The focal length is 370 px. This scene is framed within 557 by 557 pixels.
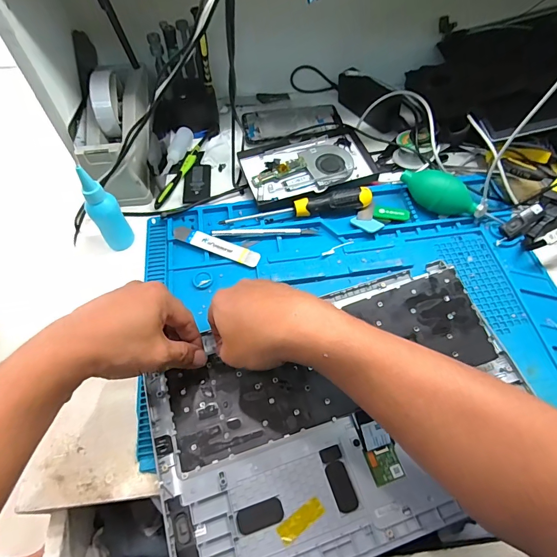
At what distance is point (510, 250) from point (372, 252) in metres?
0.174

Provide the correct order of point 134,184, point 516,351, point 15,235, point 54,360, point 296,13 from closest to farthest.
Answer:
point 54,360 < point 516,351 < point 134,184 < point 296,13 < point 15,235

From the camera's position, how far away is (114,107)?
491 millimetres

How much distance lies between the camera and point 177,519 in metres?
0.315

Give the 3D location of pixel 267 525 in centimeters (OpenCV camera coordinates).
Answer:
(-0.9, 21.0, 31.8)

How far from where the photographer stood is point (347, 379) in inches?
10.27

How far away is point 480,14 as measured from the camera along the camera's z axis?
1.879 ft

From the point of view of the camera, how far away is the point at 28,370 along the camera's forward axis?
9.87 inches

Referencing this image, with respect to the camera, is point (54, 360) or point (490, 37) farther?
point (490, 37)

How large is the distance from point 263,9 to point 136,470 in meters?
0.642

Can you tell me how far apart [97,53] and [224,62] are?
19.4 cm

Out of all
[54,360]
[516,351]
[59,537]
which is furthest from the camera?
[516,351]

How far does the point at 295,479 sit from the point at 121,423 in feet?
0.579

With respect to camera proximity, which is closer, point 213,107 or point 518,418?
point 518,418

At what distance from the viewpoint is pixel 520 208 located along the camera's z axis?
49.3cm

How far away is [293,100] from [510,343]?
50.3 centimetres

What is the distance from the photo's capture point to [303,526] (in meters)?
0.317

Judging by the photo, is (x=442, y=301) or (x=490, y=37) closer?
(x=442, y=301)

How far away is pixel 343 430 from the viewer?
0.354m

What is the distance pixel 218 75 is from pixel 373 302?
0.474 m

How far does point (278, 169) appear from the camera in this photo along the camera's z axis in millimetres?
522

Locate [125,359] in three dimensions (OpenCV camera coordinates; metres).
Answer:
(-0.121, 0.064, 0.295)

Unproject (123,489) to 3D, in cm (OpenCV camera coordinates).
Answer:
(-14.0, 19.2, 34.0)
